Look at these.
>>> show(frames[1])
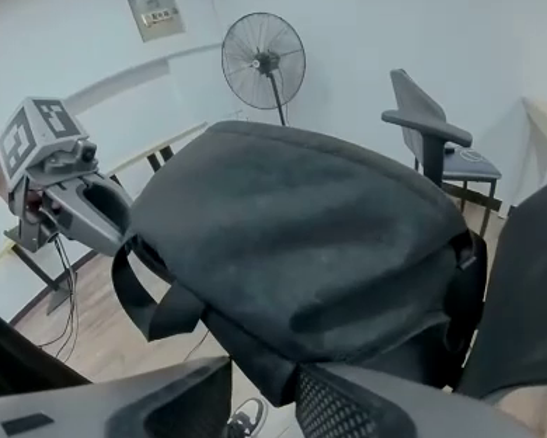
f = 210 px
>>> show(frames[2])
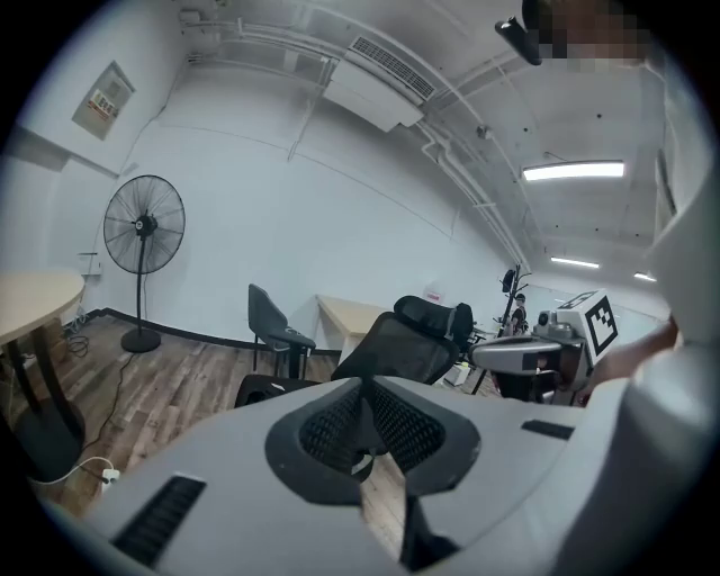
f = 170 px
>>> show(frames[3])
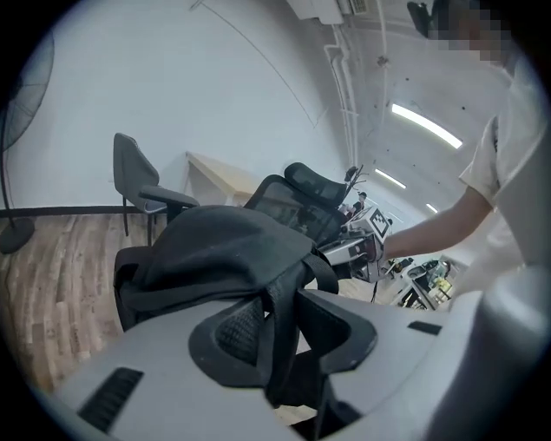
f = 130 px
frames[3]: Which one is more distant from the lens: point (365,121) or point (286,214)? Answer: point (365,121)
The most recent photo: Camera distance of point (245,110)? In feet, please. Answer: 4.2
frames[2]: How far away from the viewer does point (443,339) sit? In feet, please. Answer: 2.2
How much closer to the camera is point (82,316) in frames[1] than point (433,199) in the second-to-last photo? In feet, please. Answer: 3.9
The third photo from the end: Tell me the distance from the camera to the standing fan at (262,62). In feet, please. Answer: 5.0
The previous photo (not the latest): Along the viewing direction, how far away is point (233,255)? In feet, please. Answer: 4.5
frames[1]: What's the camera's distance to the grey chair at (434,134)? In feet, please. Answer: 1.5
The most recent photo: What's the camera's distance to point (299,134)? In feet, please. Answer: 7.0
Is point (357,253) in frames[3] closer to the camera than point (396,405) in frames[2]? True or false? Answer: False
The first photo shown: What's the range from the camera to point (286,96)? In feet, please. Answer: 5.5
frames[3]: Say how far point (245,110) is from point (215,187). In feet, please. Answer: 3.4
